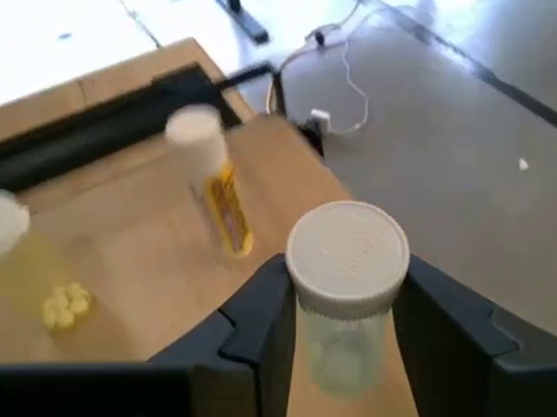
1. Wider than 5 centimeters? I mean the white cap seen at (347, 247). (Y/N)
N
